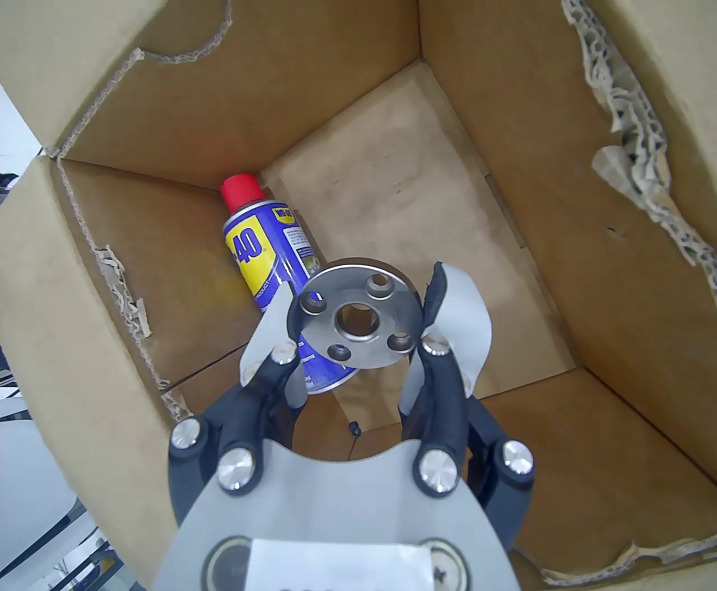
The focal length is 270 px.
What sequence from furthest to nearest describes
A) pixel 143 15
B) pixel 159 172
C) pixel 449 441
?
pixel 159 172 > pixel 143 15 > pixel 449 441

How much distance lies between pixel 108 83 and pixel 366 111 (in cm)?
18.0

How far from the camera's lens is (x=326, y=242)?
259 mm

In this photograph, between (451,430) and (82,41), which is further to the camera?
(82,41)

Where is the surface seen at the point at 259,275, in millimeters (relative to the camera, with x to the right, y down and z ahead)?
(-70, -7, 212)

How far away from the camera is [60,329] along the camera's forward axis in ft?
0.461

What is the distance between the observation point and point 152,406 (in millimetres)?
132

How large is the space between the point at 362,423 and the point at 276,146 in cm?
28.8

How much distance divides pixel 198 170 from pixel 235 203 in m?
0.036

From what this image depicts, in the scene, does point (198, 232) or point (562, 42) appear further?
point (198, 232)

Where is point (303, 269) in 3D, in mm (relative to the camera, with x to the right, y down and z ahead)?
(-35, -12, 214)

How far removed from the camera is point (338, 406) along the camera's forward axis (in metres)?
0.282

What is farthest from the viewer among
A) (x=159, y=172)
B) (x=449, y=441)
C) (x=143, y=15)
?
(x=159, y=172)

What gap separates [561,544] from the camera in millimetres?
101

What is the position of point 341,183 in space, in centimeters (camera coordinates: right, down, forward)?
(-0.5, -9.3, 24.5)

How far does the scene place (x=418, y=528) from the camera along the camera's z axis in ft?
0.170

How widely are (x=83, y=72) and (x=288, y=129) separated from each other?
137 mm

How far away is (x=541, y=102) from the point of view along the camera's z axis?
0.108 metres

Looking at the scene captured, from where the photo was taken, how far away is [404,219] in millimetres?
235

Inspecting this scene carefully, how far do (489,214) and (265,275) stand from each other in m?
0.190

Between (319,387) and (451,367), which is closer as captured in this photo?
(451,367)

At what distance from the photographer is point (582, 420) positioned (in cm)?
16.0

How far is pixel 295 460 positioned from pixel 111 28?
0.191 metres
